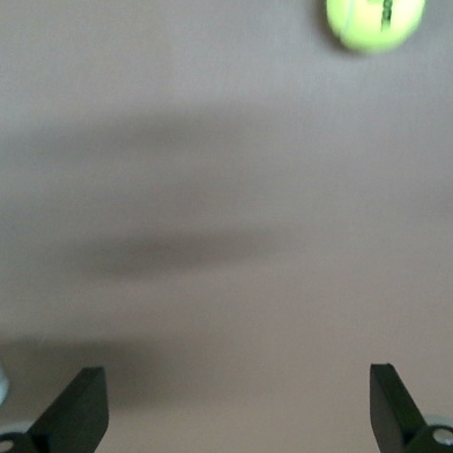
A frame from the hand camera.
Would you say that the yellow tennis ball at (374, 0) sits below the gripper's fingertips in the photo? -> no
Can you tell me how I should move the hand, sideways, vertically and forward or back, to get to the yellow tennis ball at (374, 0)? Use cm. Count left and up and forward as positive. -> (-8.1, 18.1, 14.6)
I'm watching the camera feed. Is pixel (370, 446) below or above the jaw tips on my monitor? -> below
